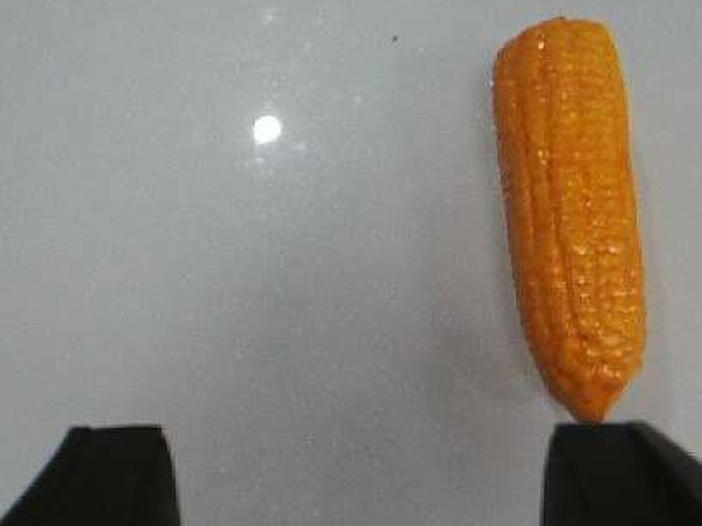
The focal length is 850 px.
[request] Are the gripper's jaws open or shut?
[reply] The gripper's jaws are open.
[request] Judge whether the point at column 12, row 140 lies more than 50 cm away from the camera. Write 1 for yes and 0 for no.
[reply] 0
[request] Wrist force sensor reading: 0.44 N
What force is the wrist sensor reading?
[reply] The wrist force sensor reads 0.44 N.
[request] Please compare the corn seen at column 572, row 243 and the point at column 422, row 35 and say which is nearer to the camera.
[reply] The corn seen at column 572, row 243.
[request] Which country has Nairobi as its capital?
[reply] Kenya
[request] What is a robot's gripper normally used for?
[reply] It is used for grasping and holding objects so they can be moved.
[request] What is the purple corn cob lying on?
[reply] The corn is orange, on a grey surface.
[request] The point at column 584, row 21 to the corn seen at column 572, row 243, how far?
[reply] 8.2 cm.
